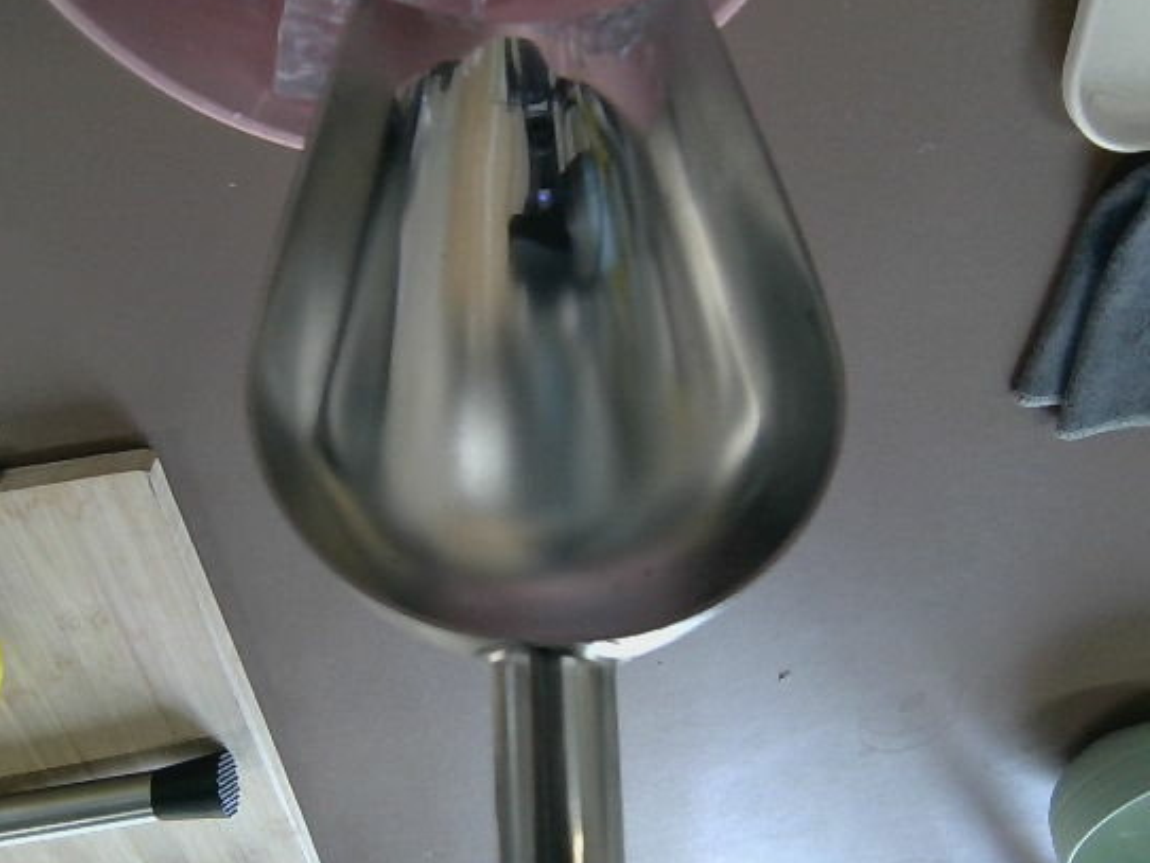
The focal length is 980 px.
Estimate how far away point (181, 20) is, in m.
0.238
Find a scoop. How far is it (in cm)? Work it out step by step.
Position in the image: (544, 370)
Edges: (281, 502), (820, 488)
Span in pixels = sqrt((820 - 281)^2 + (502 - 488)^2) = 539 px
Physical span: about 7.3 cm
Depth = focal length * physical span / span in pixels = 980 * 7.3 / 539 = 13.3 cm
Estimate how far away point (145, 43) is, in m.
0.221
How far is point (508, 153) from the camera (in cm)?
13.7
